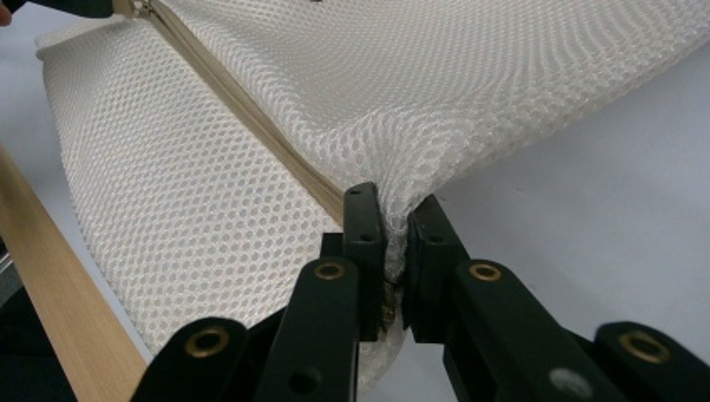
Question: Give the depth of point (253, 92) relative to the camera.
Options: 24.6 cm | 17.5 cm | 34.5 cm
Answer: 17.5 cm

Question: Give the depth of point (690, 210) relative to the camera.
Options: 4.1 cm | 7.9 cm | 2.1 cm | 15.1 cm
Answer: 15.1 cm

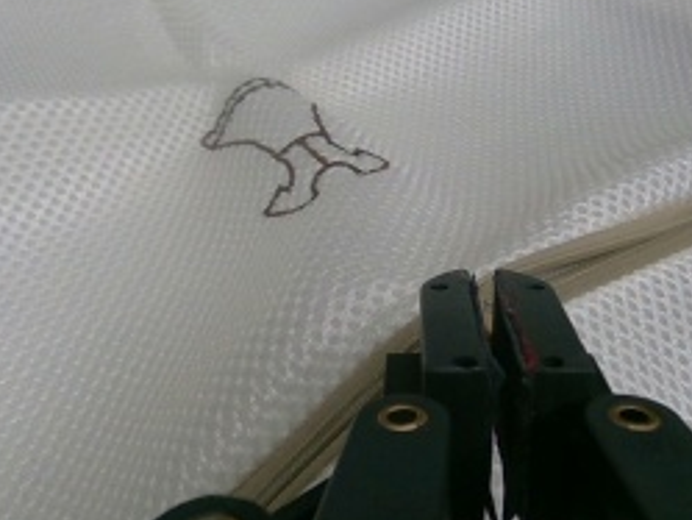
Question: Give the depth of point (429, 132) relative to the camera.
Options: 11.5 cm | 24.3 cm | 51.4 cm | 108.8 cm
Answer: 24.3 cm

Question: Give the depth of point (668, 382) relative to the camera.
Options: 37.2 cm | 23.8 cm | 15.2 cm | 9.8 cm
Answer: 15.2 cm

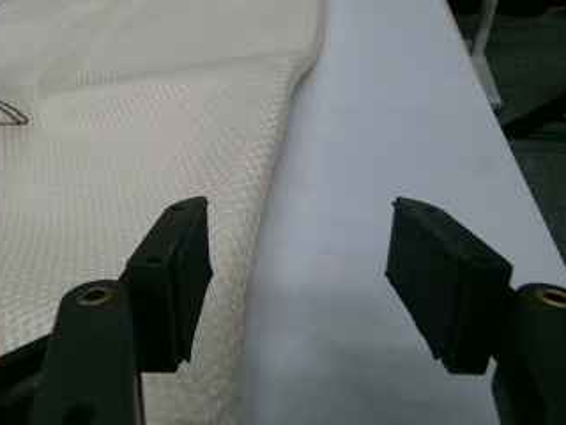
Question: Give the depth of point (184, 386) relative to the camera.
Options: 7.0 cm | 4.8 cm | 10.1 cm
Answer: 10.1 cm

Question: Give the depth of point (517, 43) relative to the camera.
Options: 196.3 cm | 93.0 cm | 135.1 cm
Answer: 135.1 cm

